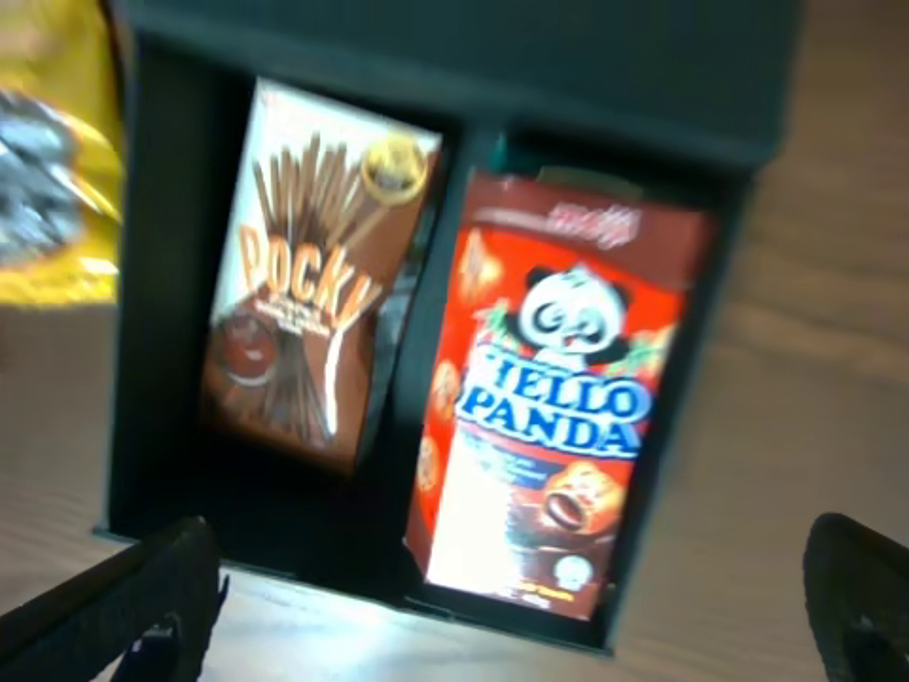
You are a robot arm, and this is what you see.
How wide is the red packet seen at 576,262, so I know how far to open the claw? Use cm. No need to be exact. 7
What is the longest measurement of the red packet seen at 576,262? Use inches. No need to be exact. 5
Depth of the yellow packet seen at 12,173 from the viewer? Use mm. 253
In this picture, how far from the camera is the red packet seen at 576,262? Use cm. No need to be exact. 18
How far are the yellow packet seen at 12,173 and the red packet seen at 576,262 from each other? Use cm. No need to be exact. 24
